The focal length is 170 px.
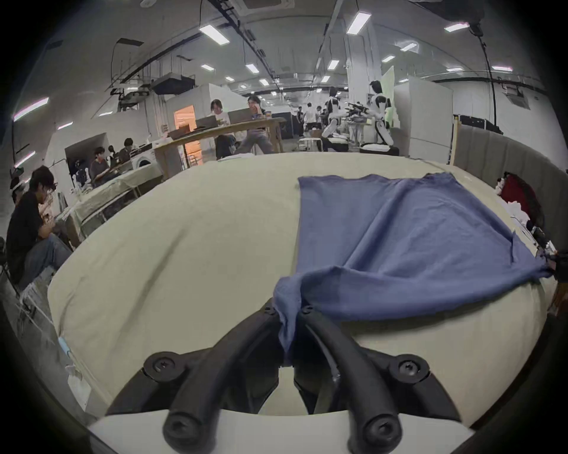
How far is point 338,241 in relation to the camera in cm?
23.2

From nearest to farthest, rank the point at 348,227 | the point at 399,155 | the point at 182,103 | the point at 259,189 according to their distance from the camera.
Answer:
the point at 348,227
the point at 259,189
the point at 399,155
the point at 182,103

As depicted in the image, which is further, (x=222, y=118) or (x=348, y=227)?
(x=222, y=118)

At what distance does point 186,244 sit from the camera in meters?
0.266

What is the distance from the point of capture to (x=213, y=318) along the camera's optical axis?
15.1 cm

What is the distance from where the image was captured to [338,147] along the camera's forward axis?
3215 millimetres

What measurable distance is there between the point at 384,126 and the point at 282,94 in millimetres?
6685

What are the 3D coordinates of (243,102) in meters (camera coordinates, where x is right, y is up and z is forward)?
(-2.170, 6.530, 7.068)

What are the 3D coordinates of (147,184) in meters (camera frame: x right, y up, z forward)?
(-1.505, 0.476, 1.412)

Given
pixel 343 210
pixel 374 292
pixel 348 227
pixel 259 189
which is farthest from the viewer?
pixel 259 189

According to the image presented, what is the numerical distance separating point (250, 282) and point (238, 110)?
7.415 ft

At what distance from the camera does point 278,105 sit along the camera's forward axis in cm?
691.0

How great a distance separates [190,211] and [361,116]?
3.486 meters

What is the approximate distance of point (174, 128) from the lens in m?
5.490

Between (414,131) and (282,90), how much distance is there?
7.052 m

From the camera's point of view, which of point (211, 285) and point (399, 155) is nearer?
point (211, 285)

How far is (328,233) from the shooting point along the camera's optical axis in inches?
9.95

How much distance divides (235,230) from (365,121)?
3799mm

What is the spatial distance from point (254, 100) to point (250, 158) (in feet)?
5.824

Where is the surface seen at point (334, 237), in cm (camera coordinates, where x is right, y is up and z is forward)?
(7.4, -1.5, 24.1)

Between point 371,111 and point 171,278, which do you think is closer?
point 171,278

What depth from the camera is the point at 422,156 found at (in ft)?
7.412

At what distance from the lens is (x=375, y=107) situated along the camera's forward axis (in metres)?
2.045
